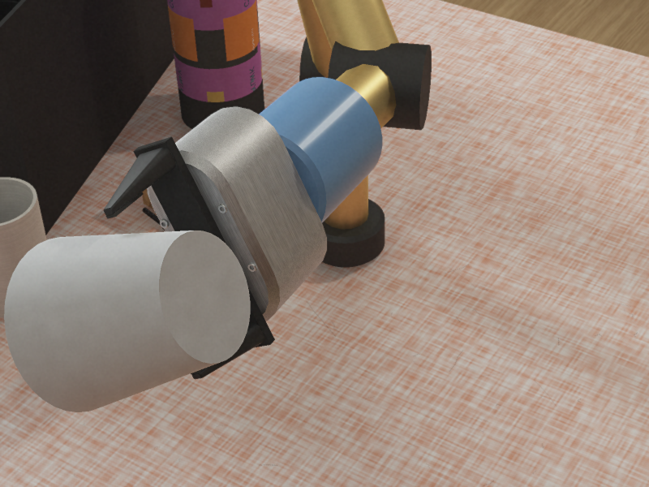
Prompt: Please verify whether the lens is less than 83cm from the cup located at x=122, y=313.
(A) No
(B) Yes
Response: (B)

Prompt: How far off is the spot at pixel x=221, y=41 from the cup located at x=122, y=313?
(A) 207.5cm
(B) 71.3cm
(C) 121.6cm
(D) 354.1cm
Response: (B)

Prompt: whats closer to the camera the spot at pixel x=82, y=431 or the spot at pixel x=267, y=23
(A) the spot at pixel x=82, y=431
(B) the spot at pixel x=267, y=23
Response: (A)

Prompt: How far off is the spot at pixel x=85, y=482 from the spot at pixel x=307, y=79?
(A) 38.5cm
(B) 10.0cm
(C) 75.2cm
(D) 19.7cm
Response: (A)

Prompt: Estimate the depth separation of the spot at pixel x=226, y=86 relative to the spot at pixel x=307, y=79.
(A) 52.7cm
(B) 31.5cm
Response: (A)

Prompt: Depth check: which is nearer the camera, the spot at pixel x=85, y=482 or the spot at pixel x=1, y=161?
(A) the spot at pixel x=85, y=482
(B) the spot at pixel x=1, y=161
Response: (A)

